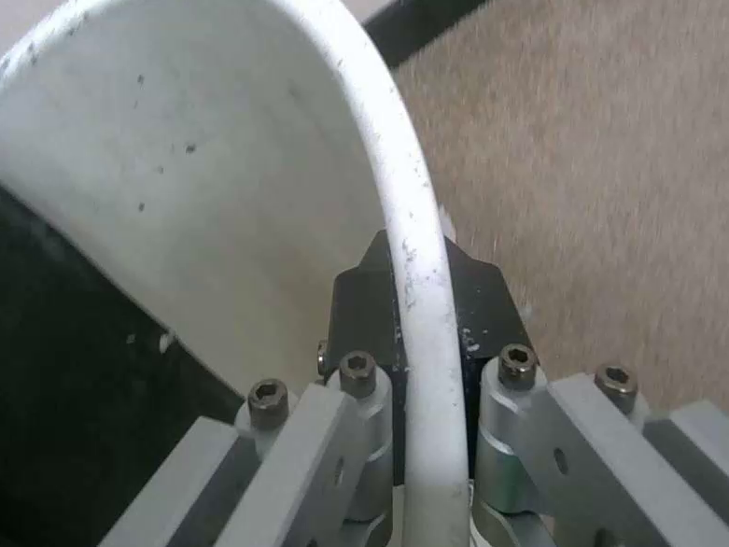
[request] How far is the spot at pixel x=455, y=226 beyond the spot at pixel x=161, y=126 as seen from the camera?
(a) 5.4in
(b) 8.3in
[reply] b
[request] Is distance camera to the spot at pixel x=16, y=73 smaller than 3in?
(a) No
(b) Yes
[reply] a
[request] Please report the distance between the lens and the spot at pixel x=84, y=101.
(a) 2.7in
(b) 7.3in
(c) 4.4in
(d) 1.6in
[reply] b
